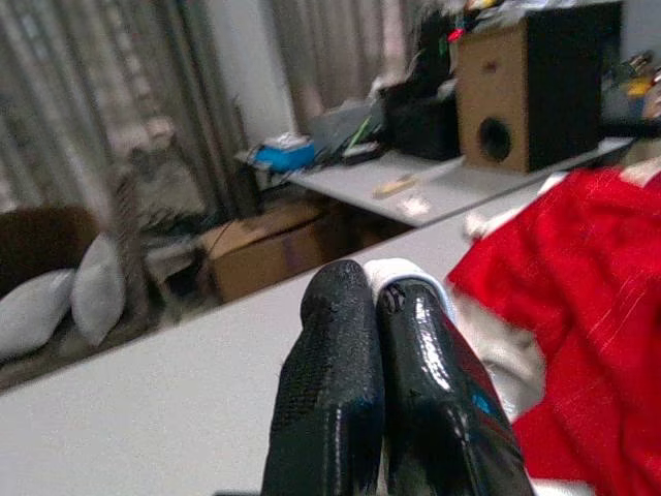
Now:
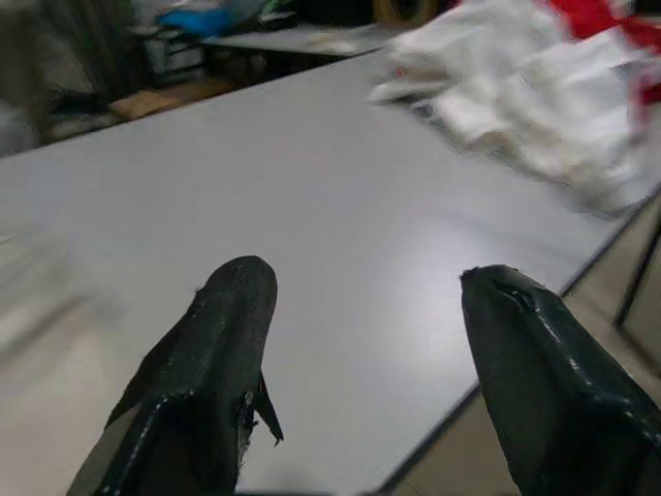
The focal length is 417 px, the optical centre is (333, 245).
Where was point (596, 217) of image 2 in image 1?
out of view
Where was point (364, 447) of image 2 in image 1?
out of view
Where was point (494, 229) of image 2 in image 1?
out of view
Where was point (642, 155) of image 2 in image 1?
out of view
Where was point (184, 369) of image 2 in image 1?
on the gripper
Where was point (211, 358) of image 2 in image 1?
on the gripper
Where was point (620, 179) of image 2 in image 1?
out of view
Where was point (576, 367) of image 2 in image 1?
on the gripper
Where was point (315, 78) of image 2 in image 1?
hidden
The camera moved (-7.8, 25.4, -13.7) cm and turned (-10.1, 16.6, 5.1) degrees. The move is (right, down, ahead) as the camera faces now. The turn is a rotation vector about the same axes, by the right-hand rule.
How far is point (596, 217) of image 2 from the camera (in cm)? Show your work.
Match in image 1: out of view, so can't triangulate
Estimated depth: about 33.2 cm
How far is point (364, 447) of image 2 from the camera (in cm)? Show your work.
Match in image 1: out of view, so can't triangulate
Estimated depth: about 20.3 cm
